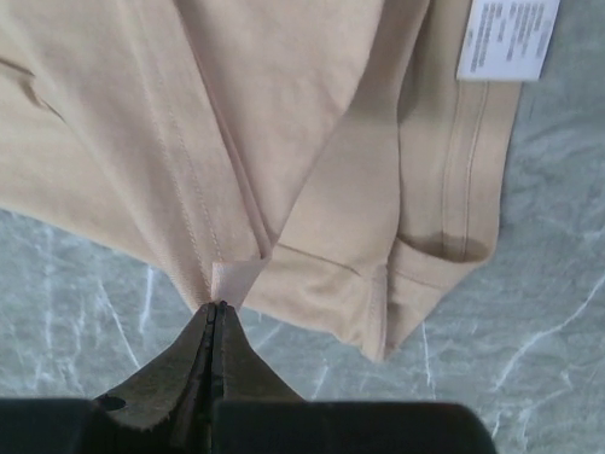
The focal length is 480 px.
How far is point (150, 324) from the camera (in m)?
0.334
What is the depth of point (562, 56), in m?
0.185
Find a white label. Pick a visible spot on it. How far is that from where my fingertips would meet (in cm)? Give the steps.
Where the fingertips would meet: at (217, 315), depth ≈ 14.9 cm
White label: at (510, 25), depth ≈ 18.4 cm
Forward = object depth − fingertip depth = 18.4 − 14.9 = 3.5 cm
Right of the fingertips ≈ 11.4 cm
Down from the fingertips ≈ -10.9 cm
Distance = √(forward² + right² + down²) = √(3.5² + 11.4² + (-10.9)²) = 16.2 cm
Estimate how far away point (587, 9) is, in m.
0.176
